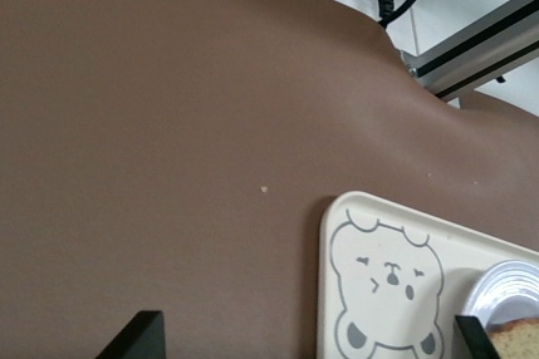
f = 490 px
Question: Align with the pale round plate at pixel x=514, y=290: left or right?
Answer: right

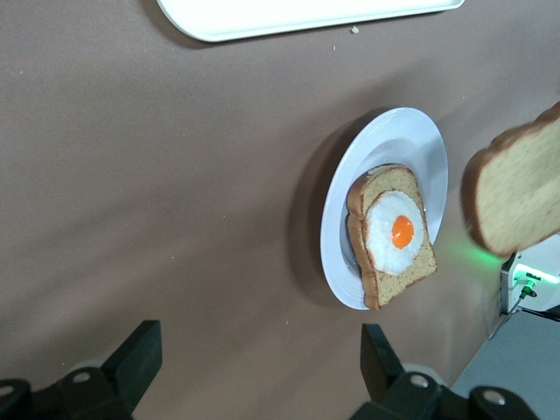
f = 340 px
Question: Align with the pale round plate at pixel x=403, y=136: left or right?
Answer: right

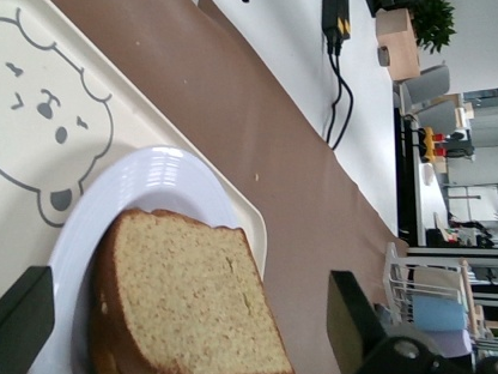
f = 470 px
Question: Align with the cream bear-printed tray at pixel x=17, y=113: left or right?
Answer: left

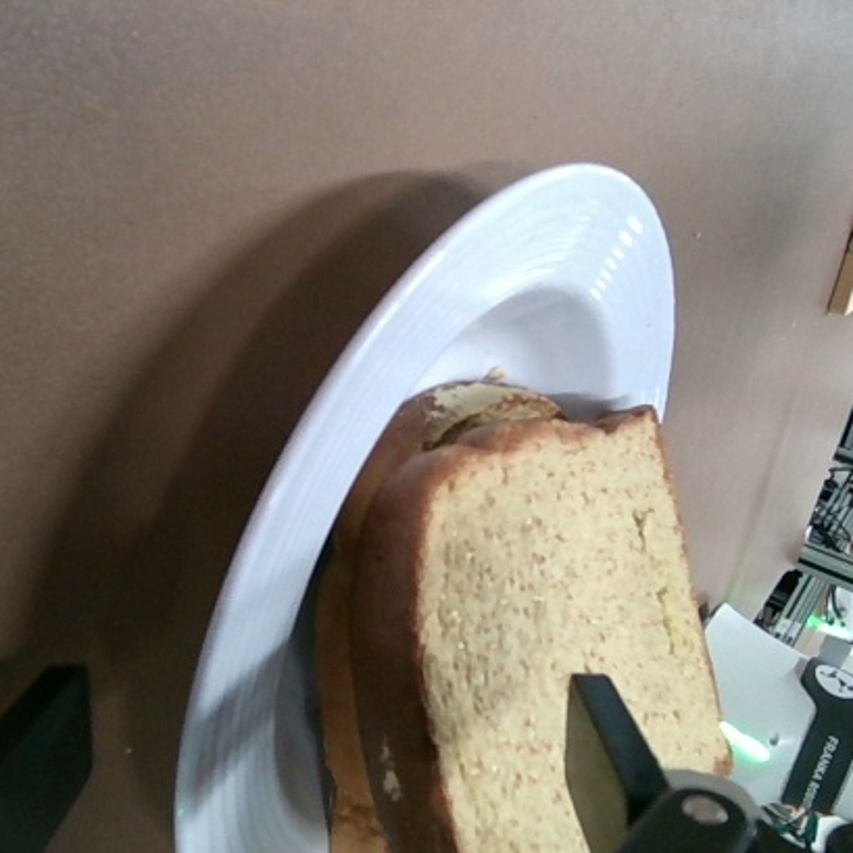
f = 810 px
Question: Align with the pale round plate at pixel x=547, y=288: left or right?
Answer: right

